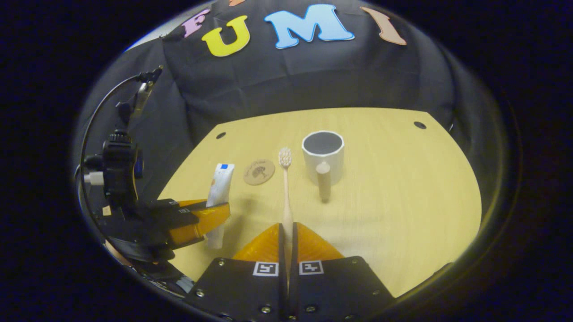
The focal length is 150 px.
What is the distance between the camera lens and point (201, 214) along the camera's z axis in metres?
0.15

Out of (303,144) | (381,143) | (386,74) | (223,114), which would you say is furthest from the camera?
(223,114)

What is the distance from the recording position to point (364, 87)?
0.46 m

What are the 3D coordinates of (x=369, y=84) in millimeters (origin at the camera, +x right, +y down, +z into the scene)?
(345, -389, 443)

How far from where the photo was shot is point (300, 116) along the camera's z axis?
1.882 feet

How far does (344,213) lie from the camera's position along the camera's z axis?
0.757ft

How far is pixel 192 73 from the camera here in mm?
584

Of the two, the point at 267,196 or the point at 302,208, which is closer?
the point at 302,208

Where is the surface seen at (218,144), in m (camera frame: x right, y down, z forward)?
(-0.291, -0.098, 0.554)

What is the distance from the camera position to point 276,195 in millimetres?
301

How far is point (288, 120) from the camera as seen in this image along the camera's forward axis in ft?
1.84

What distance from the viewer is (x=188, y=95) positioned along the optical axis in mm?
725

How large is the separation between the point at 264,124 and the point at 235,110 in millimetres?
302

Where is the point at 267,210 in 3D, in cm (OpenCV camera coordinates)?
(-4.0, 10.4, 27.5)

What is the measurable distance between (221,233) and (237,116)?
29.87 inches

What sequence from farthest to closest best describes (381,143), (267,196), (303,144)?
1. (381,143)
2. (267,196)
3. (303,144)

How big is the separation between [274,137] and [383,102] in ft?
1.70

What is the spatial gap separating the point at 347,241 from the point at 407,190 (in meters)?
0.17

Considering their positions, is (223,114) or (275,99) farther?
(223,114)

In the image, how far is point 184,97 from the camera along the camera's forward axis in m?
0.73

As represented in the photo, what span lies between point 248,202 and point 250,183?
0.06 m

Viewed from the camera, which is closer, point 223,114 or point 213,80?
point 213,80

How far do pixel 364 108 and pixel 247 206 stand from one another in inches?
23.40
